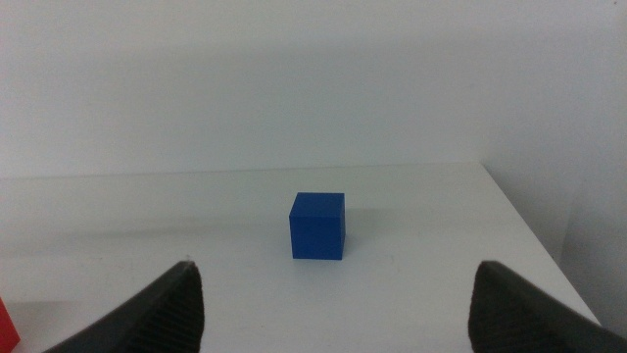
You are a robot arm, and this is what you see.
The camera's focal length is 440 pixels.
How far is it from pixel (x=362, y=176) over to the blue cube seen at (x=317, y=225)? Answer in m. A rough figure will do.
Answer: About 0.21 meters
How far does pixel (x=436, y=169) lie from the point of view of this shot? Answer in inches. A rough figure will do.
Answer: About 25 inches
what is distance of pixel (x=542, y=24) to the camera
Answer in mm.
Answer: About 561 millimeters
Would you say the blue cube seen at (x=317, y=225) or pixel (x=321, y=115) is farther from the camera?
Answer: Pixel (x=321, y=115)
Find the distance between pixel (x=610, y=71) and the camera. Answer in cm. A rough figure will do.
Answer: About 56 centimeters
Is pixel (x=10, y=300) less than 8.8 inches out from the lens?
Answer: No
